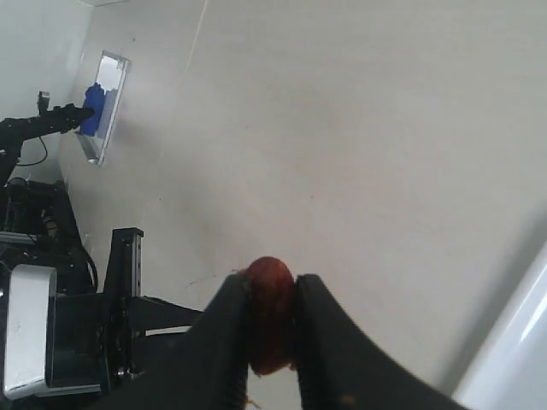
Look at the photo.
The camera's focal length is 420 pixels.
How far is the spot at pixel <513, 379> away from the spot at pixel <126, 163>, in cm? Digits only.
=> 91.5
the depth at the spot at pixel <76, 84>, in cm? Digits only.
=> 195.6
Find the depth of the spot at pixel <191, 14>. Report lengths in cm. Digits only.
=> 81.6
